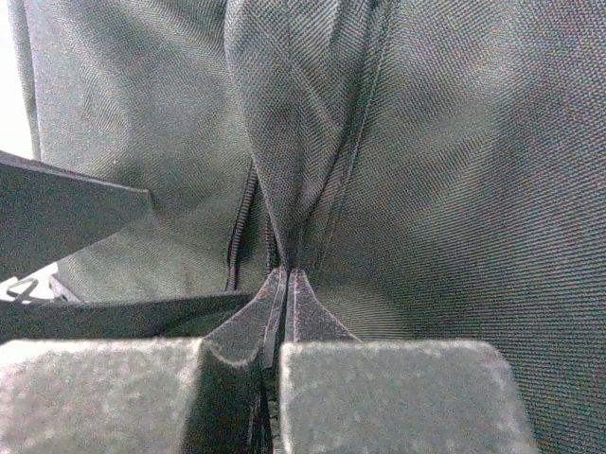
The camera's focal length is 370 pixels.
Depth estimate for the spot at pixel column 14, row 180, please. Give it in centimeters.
12.9
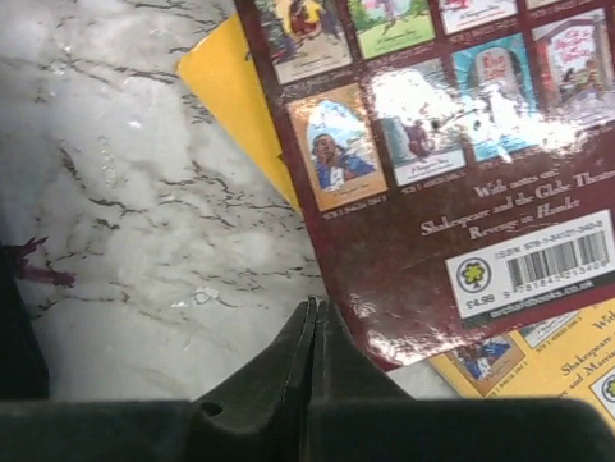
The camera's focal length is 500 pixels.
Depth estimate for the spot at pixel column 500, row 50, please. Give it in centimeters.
13.5
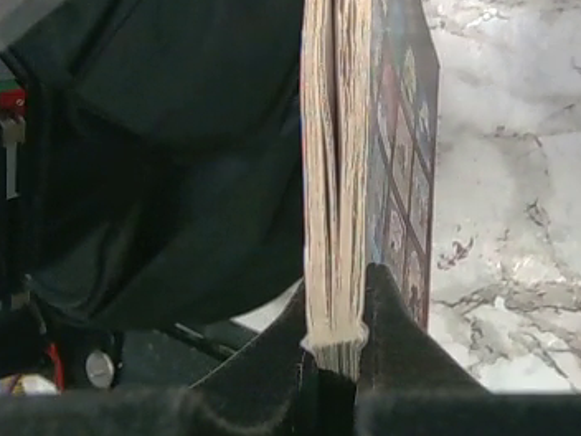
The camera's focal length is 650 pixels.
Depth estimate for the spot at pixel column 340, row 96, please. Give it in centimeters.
10.8
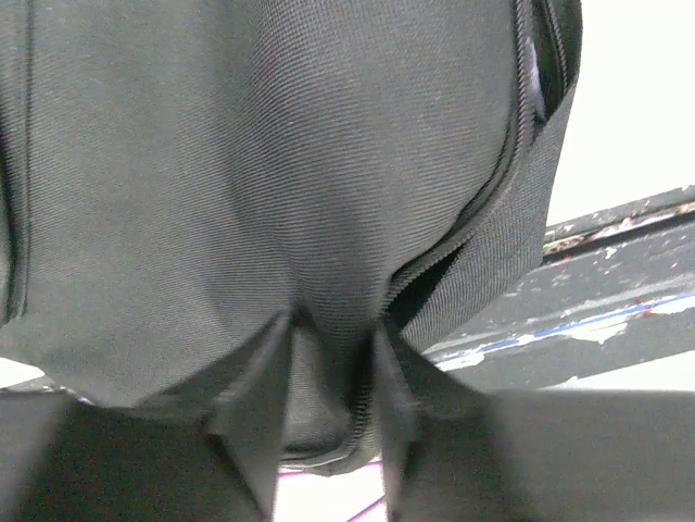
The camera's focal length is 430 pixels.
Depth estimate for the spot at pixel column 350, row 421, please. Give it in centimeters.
14.9
